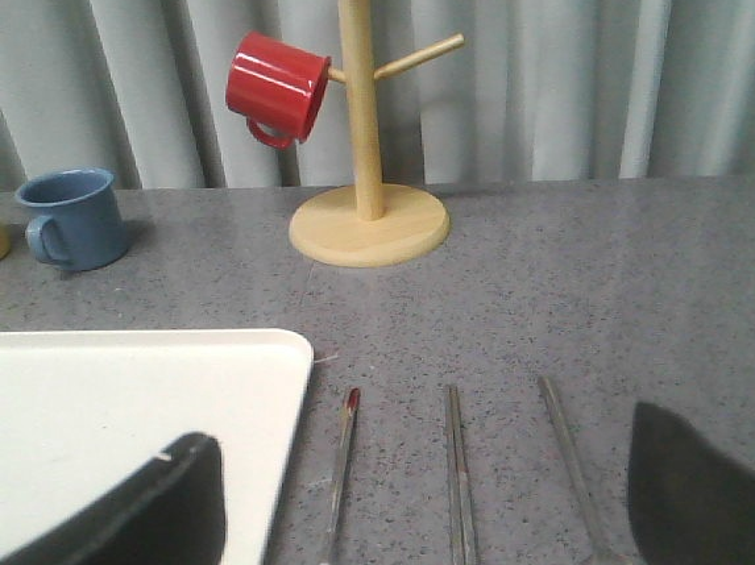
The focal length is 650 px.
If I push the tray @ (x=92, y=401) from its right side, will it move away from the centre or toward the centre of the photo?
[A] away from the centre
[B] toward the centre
[A] away from the centre
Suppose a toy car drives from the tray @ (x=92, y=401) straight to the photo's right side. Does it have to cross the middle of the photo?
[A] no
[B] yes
[B] yes
